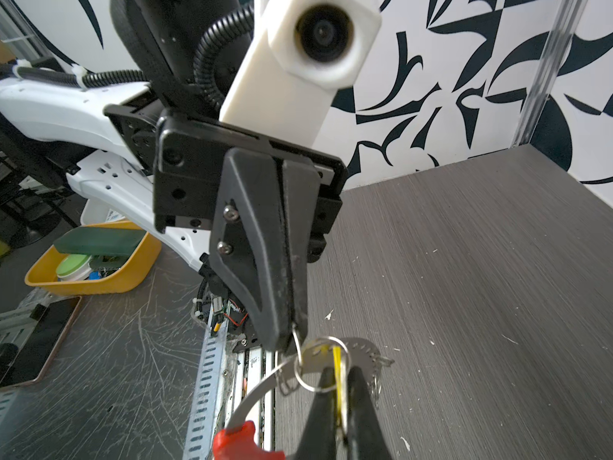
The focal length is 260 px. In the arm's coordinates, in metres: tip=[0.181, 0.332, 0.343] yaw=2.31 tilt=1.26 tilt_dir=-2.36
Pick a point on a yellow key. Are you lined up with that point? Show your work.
Yellow key: at (339, 364)
Spot straight below the gripper: below the picture
Offset right in the picture ≈ 0.001 m
Offset up in the picture ≈ 0.003 m
Picture right, in the arm's axes = (cos(yaw), sin(yaw)) = (cos(2.31), sin(2.31)) = (-0.674, 0.739)
Picture up, in the arm's axes = (-sin(yaw), cos(yaw)) = (-0.739, -0.674)
Move = offset right * picture right + offset up * picture up = 0.001 * (-0.674, 0.739) + 0.003 * (-0.739, -0.674) = (-0.003, -0.001) m
New position = tip + move = (0.181, 0.332) + (-0.003, -0.001) = (0.178, 0.331) m
Distance to move = sqrt((-0.003)^2 + (-0.001)^2) = 0.003 m
Lined up (within 0.02 m)? 0.003 < 0.02, so yes
